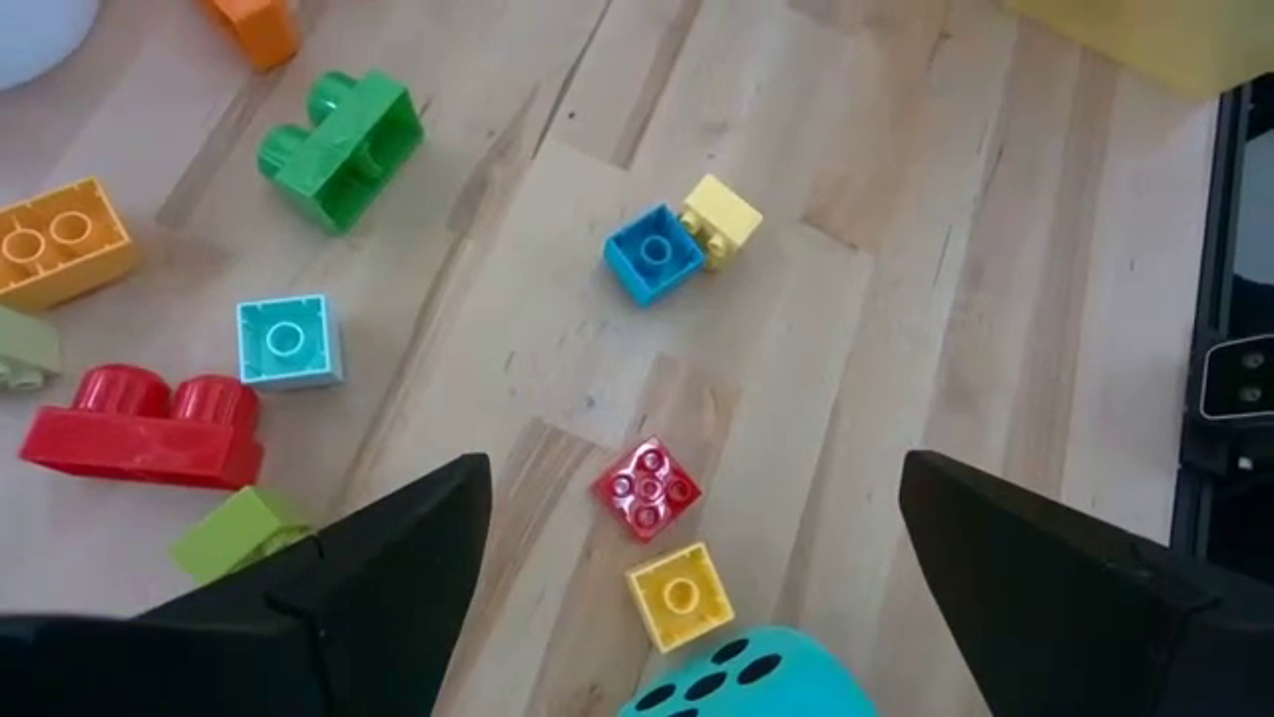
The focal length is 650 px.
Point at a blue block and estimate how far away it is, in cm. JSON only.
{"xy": [651, 249], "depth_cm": 28.7}
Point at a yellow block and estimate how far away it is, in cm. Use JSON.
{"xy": [68, 249], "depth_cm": 24.1}
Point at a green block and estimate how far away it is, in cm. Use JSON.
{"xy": [333, 162], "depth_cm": 25.5}
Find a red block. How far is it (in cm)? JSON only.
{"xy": [126, 437], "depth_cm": 21.9}
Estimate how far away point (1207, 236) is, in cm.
37.0
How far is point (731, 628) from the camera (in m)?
0.27
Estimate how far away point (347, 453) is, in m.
0.26
